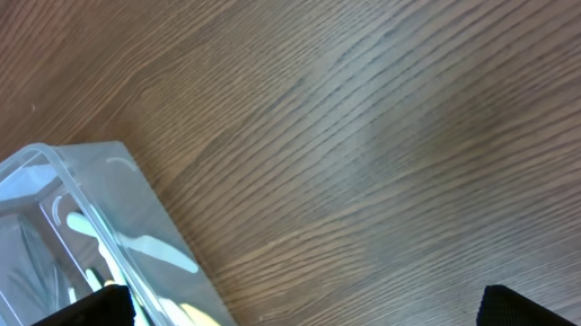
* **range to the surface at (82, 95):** 409 millimeters
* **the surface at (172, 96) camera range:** 376 millimeters
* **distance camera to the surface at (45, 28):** 407 millimeters
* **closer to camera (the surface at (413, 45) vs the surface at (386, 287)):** The surface at (413, 45)
